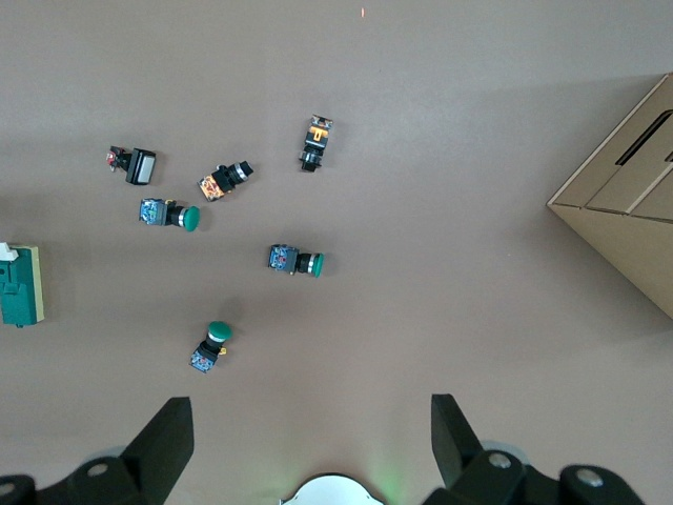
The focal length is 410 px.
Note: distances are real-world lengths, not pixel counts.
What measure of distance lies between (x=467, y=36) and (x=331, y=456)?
69.6cm

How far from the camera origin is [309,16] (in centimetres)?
56.2

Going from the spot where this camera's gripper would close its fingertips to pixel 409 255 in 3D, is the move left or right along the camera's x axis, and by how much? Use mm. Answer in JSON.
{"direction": "right", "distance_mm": 120}

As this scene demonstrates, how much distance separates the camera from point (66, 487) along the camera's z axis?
10.0cm

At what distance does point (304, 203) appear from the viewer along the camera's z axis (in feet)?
2.013

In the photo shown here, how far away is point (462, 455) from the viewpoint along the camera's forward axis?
0.113 m

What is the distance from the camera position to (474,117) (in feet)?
1.931

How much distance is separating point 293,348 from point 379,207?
0.264 meters

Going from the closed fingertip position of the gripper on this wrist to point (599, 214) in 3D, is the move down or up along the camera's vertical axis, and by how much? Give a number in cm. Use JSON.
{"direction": "up", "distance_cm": 10.8}

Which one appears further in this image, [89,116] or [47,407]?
[47,407]

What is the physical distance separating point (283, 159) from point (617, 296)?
0.567 m

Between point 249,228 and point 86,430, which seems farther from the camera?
point 86,430

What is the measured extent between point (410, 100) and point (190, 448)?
0.548 meters

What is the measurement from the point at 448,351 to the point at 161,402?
48.6 cm

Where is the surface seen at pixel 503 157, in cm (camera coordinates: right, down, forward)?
(24.3, -14.3, 60.0)

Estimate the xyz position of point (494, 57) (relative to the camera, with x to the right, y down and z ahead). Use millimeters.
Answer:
(221, -279, 572)

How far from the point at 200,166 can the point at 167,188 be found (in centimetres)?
6.1

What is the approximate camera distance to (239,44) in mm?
569

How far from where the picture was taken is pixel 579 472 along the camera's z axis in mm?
97

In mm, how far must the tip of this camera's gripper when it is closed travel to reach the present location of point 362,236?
470

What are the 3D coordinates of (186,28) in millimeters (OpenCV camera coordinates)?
(-213, -316, 565)

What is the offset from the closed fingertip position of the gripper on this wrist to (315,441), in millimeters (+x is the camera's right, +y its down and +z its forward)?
(-29, 261, 532)

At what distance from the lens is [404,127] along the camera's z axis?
592 millimetres

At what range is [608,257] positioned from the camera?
611mm

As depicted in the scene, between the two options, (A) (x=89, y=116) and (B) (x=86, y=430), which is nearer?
(A) (x=89, y=116)
